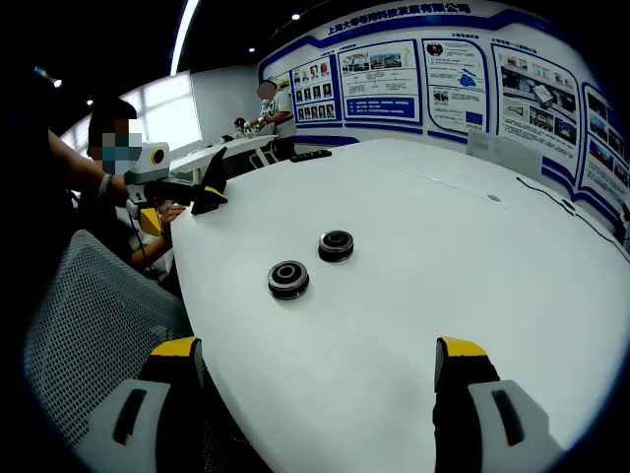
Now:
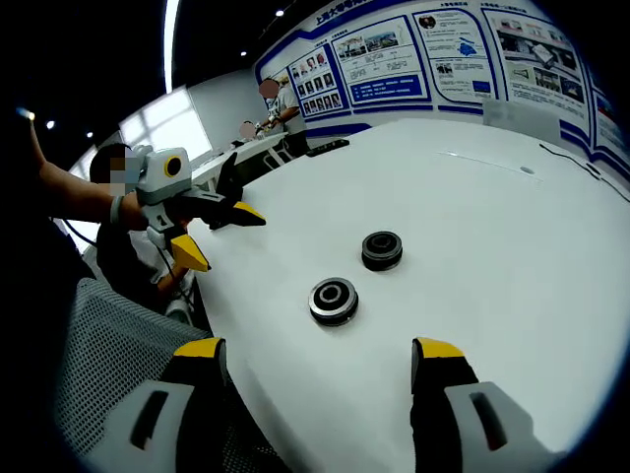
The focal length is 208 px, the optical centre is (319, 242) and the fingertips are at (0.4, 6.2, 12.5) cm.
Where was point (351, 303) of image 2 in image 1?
[302, 280]
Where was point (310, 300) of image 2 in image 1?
[269, 275]
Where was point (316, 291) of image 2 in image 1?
[275, 269]
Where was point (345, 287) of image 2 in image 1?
[298, 268]
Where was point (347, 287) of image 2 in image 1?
[301, 268]
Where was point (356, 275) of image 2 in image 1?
[310, 261]
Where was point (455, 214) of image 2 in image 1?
[409, 225]
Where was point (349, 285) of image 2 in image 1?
[303, 267]
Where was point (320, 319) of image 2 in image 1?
[274, 291]
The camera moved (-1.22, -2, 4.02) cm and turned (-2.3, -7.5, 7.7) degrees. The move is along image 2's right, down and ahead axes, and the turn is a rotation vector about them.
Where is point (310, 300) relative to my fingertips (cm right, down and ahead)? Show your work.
Same point in image 1: (269, 275)
Lens distortion: small
Without the rotation = (269, 275) rotated by (2.3, 7.5, -7.7) degrees = (301, 270)
Shift in y = 270 − 300 = -30 px
Pixels from centre = 270 − 242 = 28 px
Depth = (focal length × move down − pixels from centre × move ahead) / shift = (208 × (-2) − 28 × 4.02) / (-30) = (-416 − 112.56) / (-30) = -528.56 / (-30) = 17.6 cm
Right of the camera = (x − centre x) × depth / focal length = (310 − 319) × 17.6 / 208 = -0.8 cm
Down from the camera = (y − centre y) × depth / focal length = (300 − 242) × 17.6 / 208 = 4.9 cm
Offset = (right, down, depth) − fingertips = (-0.8, 4.9, 17.6) − (0.4, 6.2, 12.5) = (-1.2, -1.3, 5.1) cm
Would the fingertips close on that exact spot? no
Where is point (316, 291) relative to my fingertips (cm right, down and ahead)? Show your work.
Same point in image 1: (275, 269)
Lens distortion: small
Without the rotation = (275, 269) rotated by (2.3, 7.5, -7.7) degrees = (306, 264)
Shift in y = 264 − 291 = -27 px
Pixels from centre = 264 − 242 = 22 px
Depth = (focal length × move down − pixels from centre × move ahead) / shift = (208 × (-2) − 22 × 4.02) / (-27) = (-416 − 88.44) / (-27) = -504.44 / (-27) = 18.7 cm
Right of the camera = (x − centre x) × depth / focal length = (316 − 319) × 18.7 / 208 = -0.3 cm
Down from the camera = (y − centre y) × depth / focal length = (291 − 242) × 18.7 / 208 = 4.4 cm
Offset = (right, down, depth) − fingertips = (-0.3, 4.4, 18.7) − (0.4, 6.2, 12.5) = (-0.7, -1.8, 6.2) cm
Would the fingertips close on that exact spot? no
